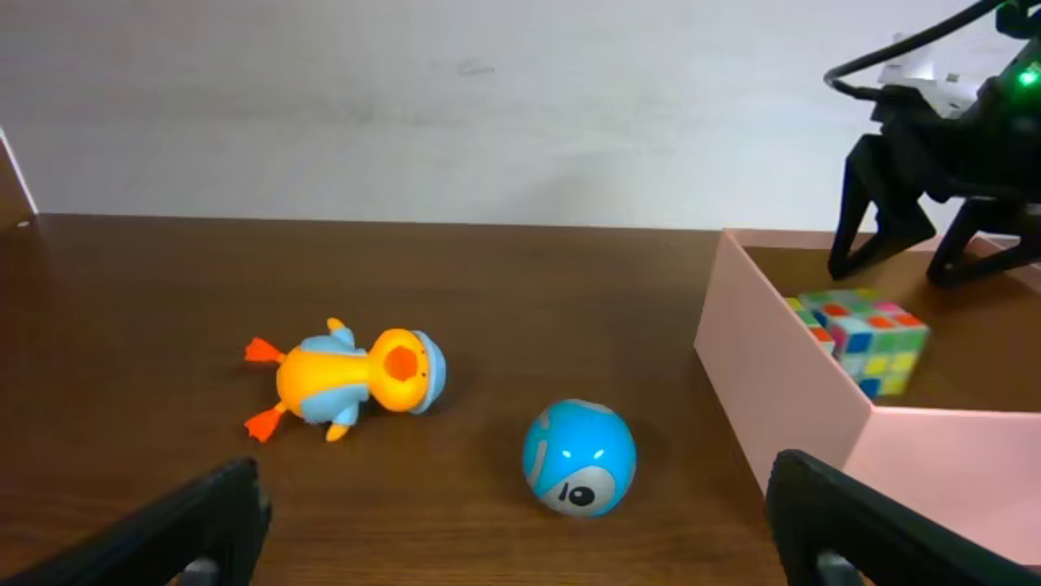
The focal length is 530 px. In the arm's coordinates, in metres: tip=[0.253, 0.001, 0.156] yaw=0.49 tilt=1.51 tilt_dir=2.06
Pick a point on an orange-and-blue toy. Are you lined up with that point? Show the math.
Orange-and-blue toy: pixel (331, 373)
Spot straight below the gripper: below the image
Error right in the image ≈ -0.108 m
Error up in the image ≈ 0.181 m
Image right, in the arm's axes = (cos(yaw), sin(yaw)) = (cos(0.49), sin(0.49)) = (0.882, 0.471)
Image up, in the arm's axes = (-sin(yaw), cos(yaw)) = (-0.471, 0.882)
Move = error right × image right + error up × image up = -0.108 × (0.882, 0.471) + 0.181 × (-0.471, 0.882) = (-0.181, 0.109) m
New position = tip + move = (0.253, 0.001) + (-0.181, 0.109) = (0.072, 0.110) m
Length of the move = √((-0.181)² + 0.109²) = 0.211 m
Lined up (within 0.02 m)? 0.211 ≥ 0.02, so no
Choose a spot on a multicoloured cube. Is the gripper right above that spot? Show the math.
Multicoloured cube: pixel (880, 334)
Spot straight below the gripper: below the image
Error right in the image ≈ 0.236 m
Error up in the image ≈ 0.214 m
Image right, in the arm's axes = (cos(yaw), sin(yaw)) = (cos(0.49), sin(0.49)) = (0.882, 0.471)
Image up, in the arm's axes = (-sin(yaw), cos(yaw)) = (-0.471, 0.882)
Move = error right × image right + error up × image up = 0.236 × (0.882, 0.471) + 0.214 × (-0.471, 0.882) = (0.107, 0.300) m
New position = tip + move = (0.253, 0.001) + (0.107, 0.300) = (0.360, 0.301) m
Length of the move = √(0.107² + 0.300²) = 0.319 m
Lined up (within 0.02 m)? 0.319 ≥ 0.02, so no
